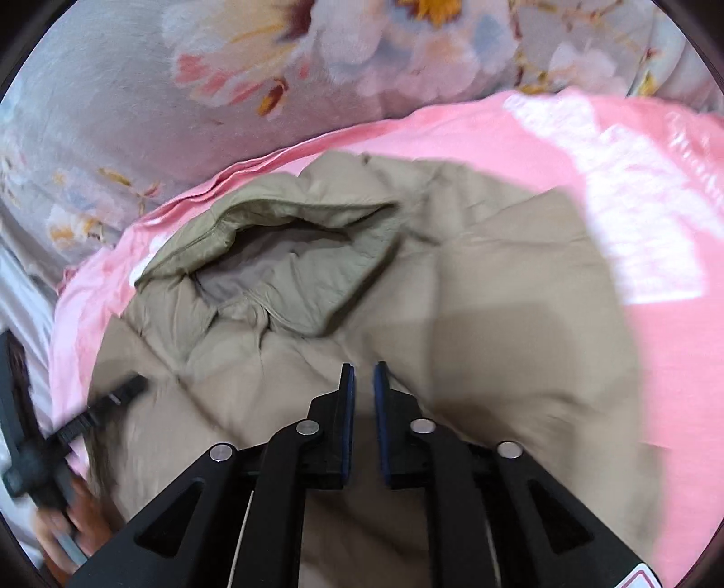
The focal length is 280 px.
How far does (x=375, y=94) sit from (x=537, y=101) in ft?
0.614

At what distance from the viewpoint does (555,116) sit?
7.62 inches

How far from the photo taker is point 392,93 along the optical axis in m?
0.246

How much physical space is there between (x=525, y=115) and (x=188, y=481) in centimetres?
36.4

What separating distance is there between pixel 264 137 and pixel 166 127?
0.436 ft

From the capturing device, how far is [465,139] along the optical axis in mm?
217

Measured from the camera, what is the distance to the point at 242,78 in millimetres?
194

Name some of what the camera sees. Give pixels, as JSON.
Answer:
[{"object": "pink blanket", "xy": [634, 181]}]

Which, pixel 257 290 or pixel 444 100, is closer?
pixel 257 290

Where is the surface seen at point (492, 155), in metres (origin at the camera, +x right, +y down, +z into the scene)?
(0.111, -0.127, 0.198)

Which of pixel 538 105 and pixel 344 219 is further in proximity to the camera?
pixel 538 105

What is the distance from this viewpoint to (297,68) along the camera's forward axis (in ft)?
0.647

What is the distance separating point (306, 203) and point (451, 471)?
126 mm

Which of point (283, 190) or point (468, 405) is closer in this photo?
point (468, 405)

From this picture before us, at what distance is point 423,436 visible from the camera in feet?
0.228

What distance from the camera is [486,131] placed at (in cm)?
21.7

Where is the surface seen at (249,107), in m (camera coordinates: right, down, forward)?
(-0.125, -0.215, 0.233)

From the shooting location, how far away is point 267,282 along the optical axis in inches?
6.65
